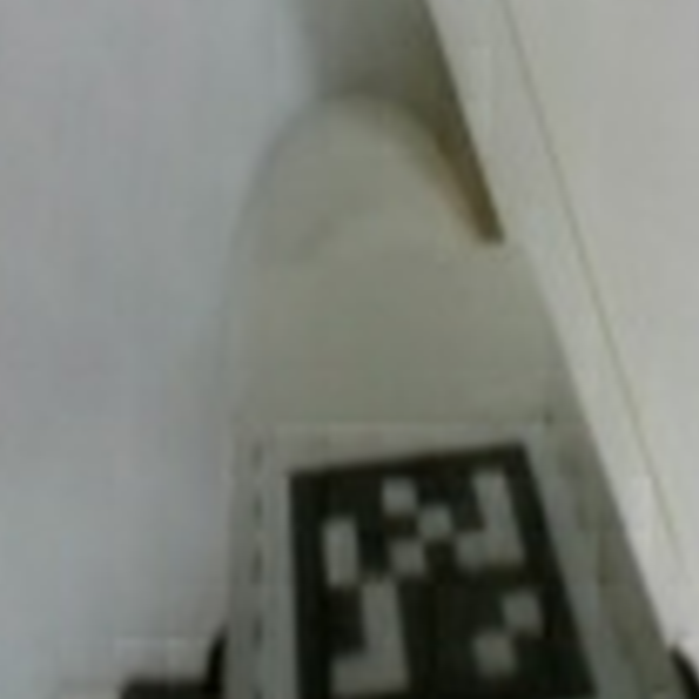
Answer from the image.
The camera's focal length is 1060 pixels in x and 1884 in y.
From where the picture was taken, the point at [426, 171] is about 12 cm away.
From where the picture was taken, the point at [675, 285] is about 12 cm away.
From where the picture was taken, the point at [225, 110] is about 13 cm away.
From where the picture was taken, the point at [231, 285] is about 13 cm away.
From where the picture was taken, the point at [628, 332] is about 12 cm away.
From where the picture was taken, the point at [90, 641] is about 15 cm away.
The point at [594, 366] appears at a camera distance of 12 cm.
